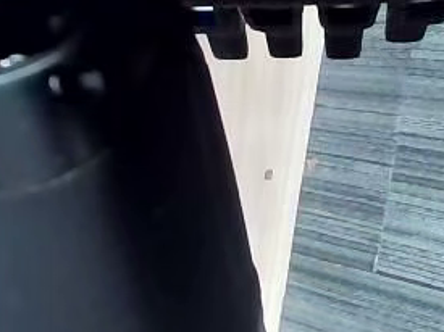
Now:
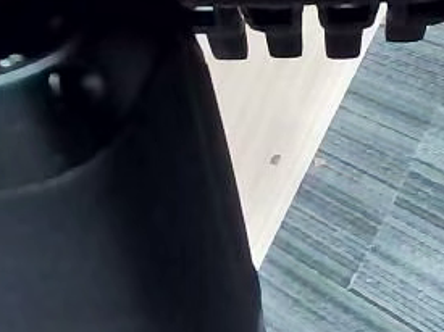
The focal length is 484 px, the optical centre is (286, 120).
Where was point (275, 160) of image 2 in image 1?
[268, 175]
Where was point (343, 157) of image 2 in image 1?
[332, 151]
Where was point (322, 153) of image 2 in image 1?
[312, 154]
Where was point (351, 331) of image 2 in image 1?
[388, 310]
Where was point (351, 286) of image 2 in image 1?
[375, 268]
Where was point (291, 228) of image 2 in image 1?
[305, 231]
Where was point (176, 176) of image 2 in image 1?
on the gripper
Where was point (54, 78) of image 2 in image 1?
on the gripper
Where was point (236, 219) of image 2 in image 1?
on the gripper
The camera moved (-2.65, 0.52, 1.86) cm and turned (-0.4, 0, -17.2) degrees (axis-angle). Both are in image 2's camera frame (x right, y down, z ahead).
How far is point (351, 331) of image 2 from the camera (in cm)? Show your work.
In image 1: (388, 310)
Lens distortion: small
Corrected for the turn = (388, 310) rotated by (0.4, 0, 17.2) degrees = (328, 328)
Disparity in x = 328 - 351 = -23 px
Pixels from centre = 328 - 286 = 42 px
Depth = (focal length × move right - pixels from centre × move ahead) / disparity = (484 × (-2.65) - 42 × 1.86) / (-23) = (-1282.6 - 78.12) / (-23) = -1360.72 / (-23) = 59.2 cm
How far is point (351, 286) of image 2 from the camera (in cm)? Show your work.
In image 1: (375, 268)
Lens distortion: small
Corrected for the turn = (375, 268) rotated by (0.4, 0, 17.2) degrees = (328, 284)
Disparity in x = 328 - 351 = -23 px
Pixels from centre = 328 - 286 = 42 px
Depth = (focal length × move right - pixels from centre × move ahead) / disparity = (484 × (-2.65) - 42 × 1.86) / (-23) = (-1282.6 - 78.12) / (-23) = -1360.72 / (-23) = 59.2 cm
